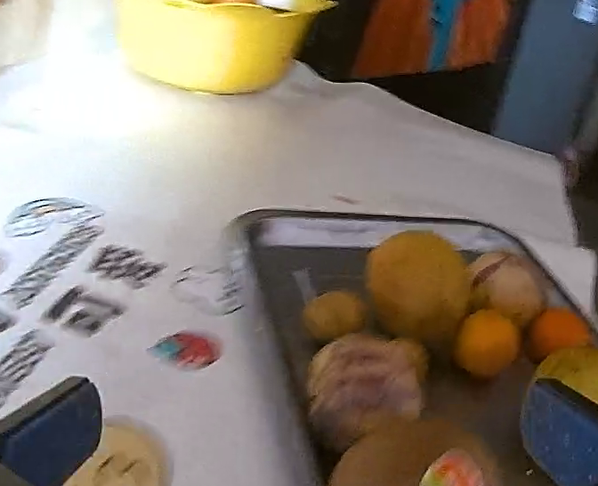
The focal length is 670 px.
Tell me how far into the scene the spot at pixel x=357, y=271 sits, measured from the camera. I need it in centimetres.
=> I'd say 39.8 centimetres.
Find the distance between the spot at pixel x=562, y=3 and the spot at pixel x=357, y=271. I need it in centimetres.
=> Just about 172.9 centimetres.
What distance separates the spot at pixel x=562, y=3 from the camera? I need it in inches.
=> Its depth is about 69.7 inches.
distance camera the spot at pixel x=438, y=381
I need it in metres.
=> I'd say 0.323 metres.
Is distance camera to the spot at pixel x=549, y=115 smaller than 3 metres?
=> Yes
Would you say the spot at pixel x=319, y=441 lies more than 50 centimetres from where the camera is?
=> No
